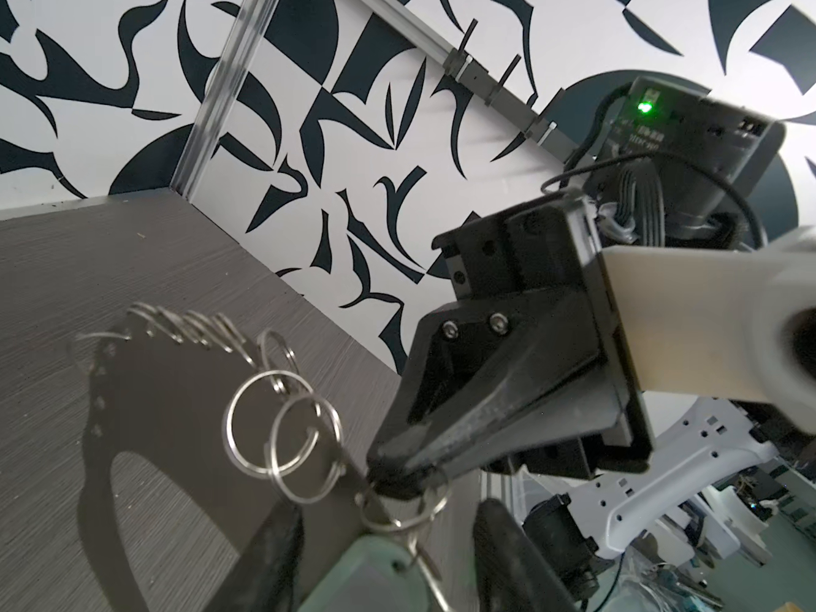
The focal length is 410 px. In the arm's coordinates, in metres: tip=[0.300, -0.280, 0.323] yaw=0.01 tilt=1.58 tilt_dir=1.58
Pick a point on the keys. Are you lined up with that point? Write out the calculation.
Keys: at (364, 601)
Spot straight below the gripper: (369, 540)
Error right in the picture ≈ 0.006 m
Error up in the picture ≈ -0.006 m
Picture right, in the arm's axes = (cos(yaw), sin(yaw)) = (cos(0.01), sin(0.01)) = (1.000, 0.010)
Picture up, in the arm's axes = (-sin(yaw), cos(yaw)) = (-0.010, 1.000)
Move = error right * picture right + error up * picture up = 0.006 * (1.000, 0.010) + (-0.006) * (-0.010, 1.000) = (0.006, -0.006) m
Goal = tip + move = (0.300, -0.280) + (0.006, -0.006) = (0.306, -0.286) m
Distance to move = sqrt(0.006^2 + (-0.006)^2) = 0.008 m
Lined up (within 0.02 m)? 0.008 < 0.02, so yes
